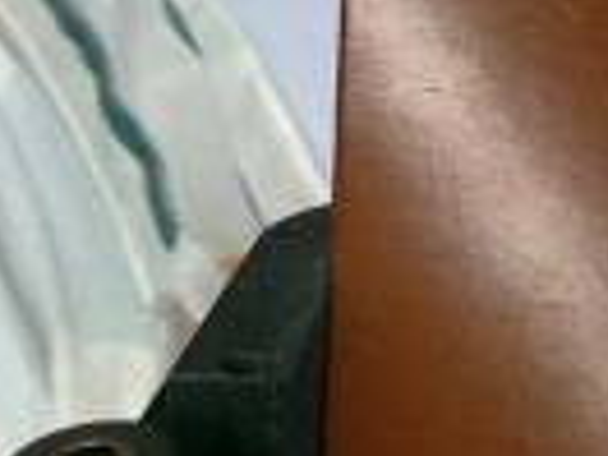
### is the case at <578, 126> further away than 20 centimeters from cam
No.

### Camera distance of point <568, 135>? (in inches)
3.5 inches.

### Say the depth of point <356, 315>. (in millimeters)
85 millimeters.

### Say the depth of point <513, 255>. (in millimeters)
85 millimeters.

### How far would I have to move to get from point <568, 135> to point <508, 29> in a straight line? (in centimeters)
1.3 centimeters.

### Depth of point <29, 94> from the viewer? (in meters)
0.316 meters.

